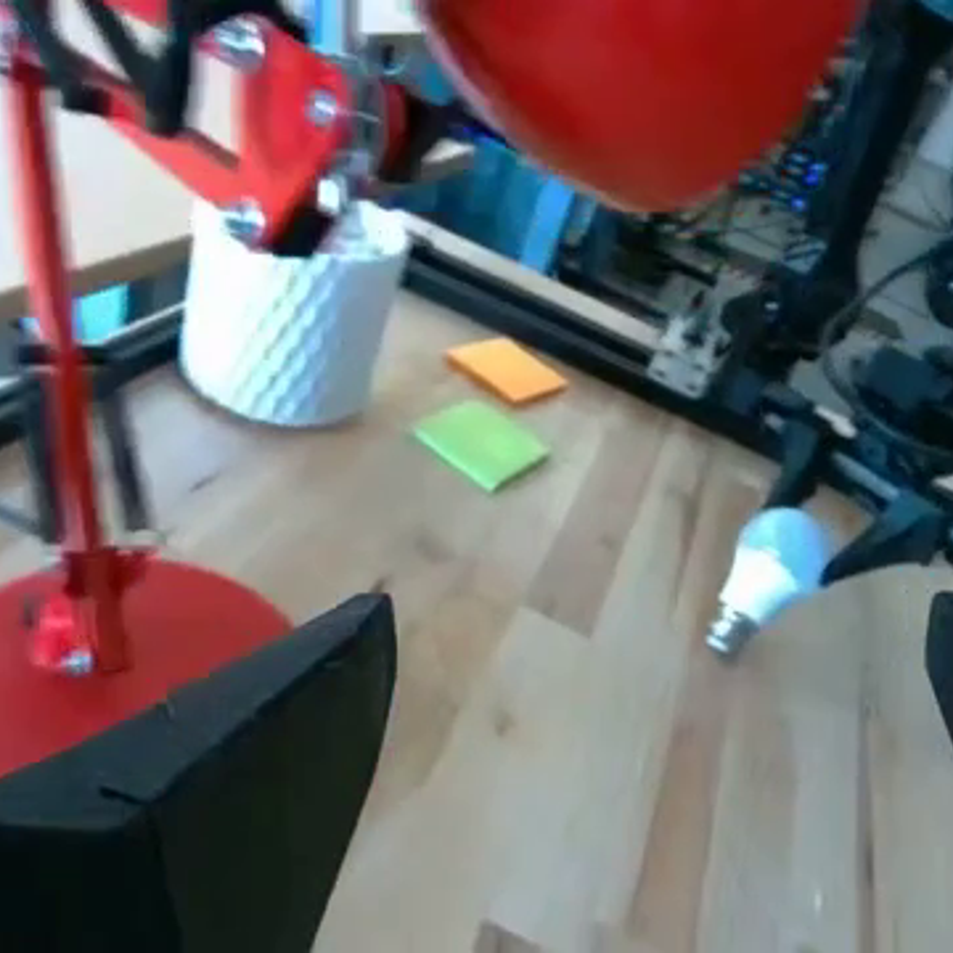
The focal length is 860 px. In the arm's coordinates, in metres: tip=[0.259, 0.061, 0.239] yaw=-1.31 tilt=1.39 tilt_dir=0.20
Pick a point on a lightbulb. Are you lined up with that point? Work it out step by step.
Lightbulb: pixel (782, 554)
Spot straight below the gripper: below the picture
Error right in the picture ≈ 0.167 m
Error up in the picture ≈ 0.326 m
Picture right, in the arm's axes = (cos(yaw), sin(yaw)) = (cos(-1.31), sin(-1.31)) = (0.258, -0.966)
Picture up, in the arm's axes = (-sin(yaw), cos(yaw)) = (0.966, 0.258)
Move = error right × picture right + error up × picture up = 0.167 × (0.258, -0.966) + 0.326 × (0.966, 0.258) = (0.358, -0.077) m
Target = tip + move = (0.259, 0.061) + (0.358, -0.077) = (0.617, -0.016) m
Distance to move = √(0.358² + (-0.077)²) = 0.366 m
Lined up (within 0.02 m)? 0.366 ≥ 0.02, so no
